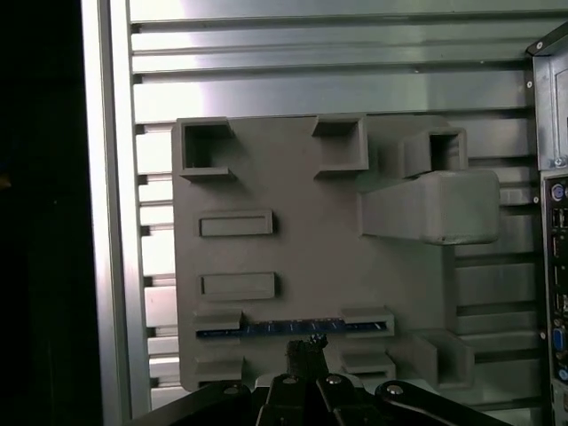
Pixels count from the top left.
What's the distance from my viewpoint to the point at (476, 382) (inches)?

11.2

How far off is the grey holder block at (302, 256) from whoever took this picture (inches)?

10.7

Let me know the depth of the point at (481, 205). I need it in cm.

13.5

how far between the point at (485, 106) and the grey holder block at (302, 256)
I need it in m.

0.194

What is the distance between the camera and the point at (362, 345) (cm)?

27.2

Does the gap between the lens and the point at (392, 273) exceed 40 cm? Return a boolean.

false

